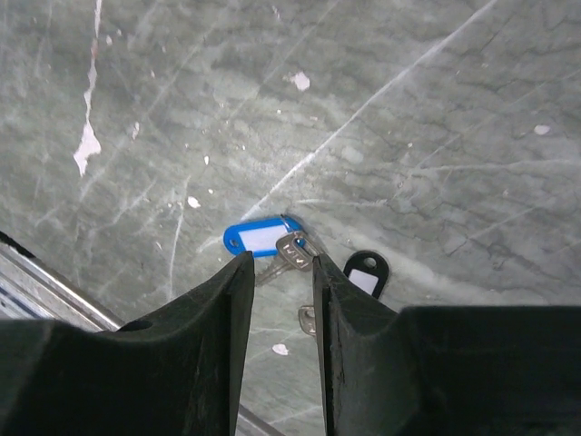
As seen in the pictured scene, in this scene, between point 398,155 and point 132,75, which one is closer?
point 398,155

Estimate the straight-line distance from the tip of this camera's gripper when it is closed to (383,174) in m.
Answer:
0.056

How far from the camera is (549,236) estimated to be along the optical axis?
0.146m

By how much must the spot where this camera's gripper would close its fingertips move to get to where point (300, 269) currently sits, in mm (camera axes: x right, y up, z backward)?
(5, -13, -47)

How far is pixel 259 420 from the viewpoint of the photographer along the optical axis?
264mm

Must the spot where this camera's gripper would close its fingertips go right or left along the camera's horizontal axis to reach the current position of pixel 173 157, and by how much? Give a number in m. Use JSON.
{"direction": "left", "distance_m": 0.067}

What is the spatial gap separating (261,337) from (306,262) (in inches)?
2.74

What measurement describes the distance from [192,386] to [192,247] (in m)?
0.168

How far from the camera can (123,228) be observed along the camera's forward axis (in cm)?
24.0

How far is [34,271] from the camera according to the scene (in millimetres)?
302

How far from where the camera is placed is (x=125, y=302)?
269 mm

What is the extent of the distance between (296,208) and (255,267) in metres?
0.048

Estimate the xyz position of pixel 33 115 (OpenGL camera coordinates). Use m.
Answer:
(-0.174, 0.065, -0.232)

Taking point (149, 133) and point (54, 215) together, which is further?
point (54, 215)

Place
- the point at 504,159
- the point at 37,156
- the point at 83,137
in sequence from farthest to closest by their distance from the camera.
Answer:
the point at 37,156 > the point at 83,137 > the point at 504,159

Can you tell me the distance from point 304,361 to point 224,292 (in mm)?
145

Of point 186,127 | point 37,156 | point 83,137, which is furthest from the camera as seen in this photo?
point 37,156

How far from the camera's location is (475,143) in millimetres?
144

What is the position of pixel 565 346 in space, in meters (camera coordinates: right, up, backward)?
(0.024, -0.012, -0.032)

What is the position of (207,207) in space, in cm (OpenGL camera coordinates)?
(-5.2, 0.5, -20.6)

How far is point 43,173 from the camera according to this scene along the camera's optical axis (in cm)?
24.9

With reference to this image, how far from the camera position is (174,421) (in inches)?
2.38

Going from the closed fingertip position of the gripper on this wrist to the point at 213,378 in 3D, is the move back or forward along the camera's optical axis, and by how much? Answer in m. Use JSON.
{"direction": "back", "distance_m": 0.075}

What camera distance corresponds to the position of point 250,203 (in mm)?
194

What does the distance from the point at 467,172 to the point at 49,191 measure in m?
0.271

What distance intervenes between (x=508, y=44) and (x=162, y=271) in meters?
0.225

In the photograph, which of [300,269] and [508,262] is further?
[300,269]
